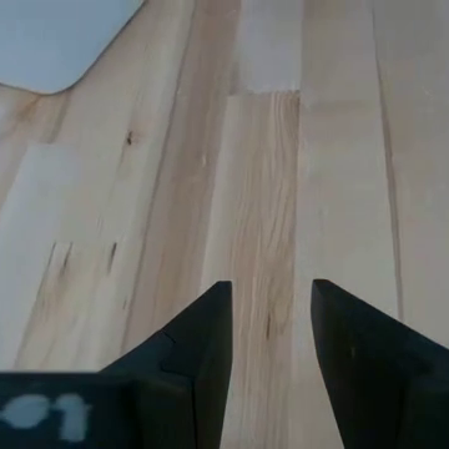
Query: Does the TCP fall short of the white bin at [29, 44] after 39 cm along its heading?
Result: No
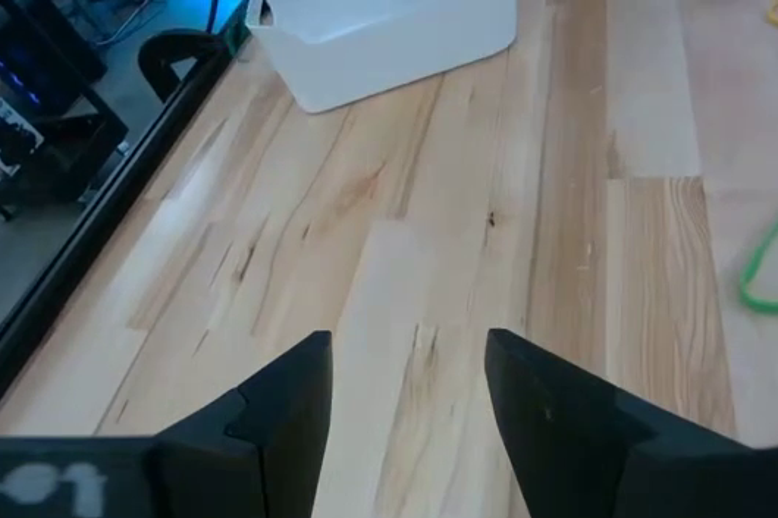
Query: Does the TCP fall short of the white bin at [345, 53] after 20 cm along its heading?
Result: Yes
